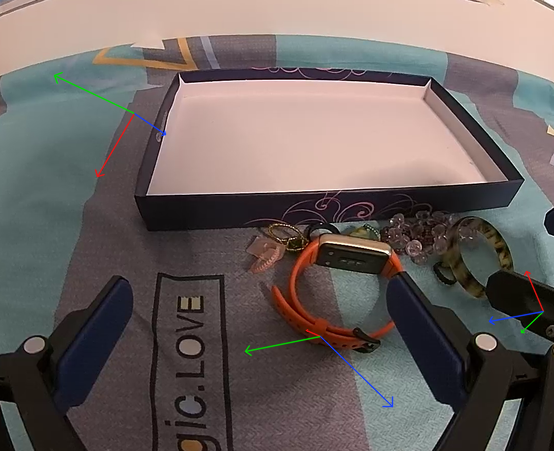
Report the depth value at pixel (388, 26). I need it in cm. The depth is 34.4 centimeters.
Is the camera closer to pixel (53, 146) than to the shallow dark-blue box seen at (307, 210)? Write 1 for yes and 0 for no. 0
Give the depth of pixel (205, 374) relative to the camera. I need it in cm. That's 14.3 centimeters.
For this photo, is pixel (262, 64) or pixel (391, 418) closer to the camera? I'd say pixel (391, 418).
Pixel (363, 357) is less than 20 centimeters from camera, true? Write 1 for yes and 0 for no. 1
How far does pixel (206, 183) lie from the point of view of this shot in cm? 22.3 centimeters.
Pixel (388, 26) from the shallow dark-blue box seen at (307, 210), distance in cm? Just about 32.2 centimeters.
